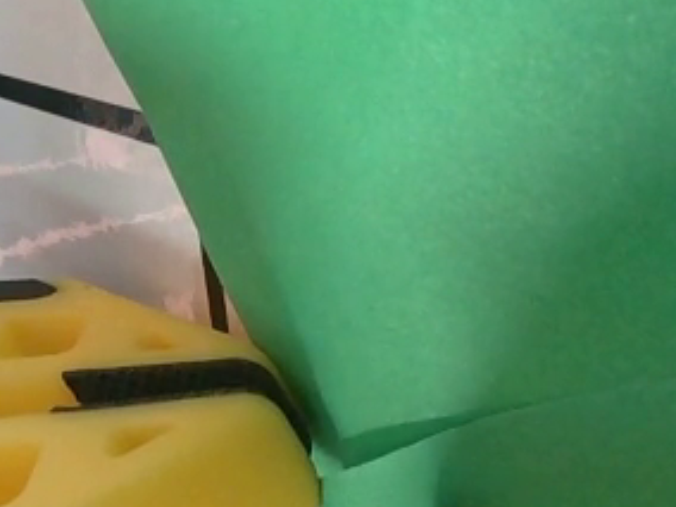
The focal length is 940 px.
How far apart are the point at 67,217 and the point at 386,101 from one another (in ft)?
0.261

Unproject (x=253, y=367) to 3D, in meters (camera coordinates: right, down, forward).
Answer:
(-0.009, 0.012, 0.104)

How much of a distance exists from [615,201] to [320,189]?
0.034 m

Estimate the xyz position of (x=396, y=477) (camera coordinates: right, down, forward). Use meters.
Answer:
(0.006, 0.023, 0.097)

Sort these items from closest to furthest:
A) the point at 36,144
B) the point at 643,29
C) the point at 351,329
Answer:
1. the point at 643,29
2. the point at 351,329
3. the point at 36,144

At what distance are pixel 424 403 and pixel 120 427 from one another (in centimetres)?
2.9

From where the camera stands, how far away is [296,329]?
10.4 centimetres

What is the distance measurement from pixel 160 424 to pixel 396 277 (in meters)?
0.027

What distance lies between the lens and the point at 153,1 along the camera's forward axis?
105 millimetres

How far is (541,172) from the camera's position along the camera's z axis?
7.1cm

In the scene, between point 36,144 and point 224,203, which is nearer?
point 224,203

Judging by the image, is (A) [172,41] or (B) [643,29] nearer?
(B) [643,29]

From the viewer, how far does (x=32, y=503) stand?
83mm

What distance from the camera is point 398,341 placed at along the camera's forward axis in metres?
0.091

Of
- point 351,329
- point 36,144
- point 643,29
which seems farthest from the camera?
point 36,144

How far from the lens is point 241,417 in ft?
0.312

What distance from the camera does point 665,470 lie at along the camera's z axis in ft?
0.229

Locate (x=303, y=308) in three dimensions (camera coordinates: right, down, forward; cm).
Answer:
(-0.3, 0.6, 10.2)

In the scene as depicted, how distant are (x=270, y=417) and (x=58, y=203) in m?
0.067

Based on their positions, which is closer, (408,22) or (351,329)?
(408,22)

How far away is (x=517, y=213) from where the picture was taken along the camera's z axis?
74mm

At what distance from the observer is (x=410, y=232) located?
85 millimetres
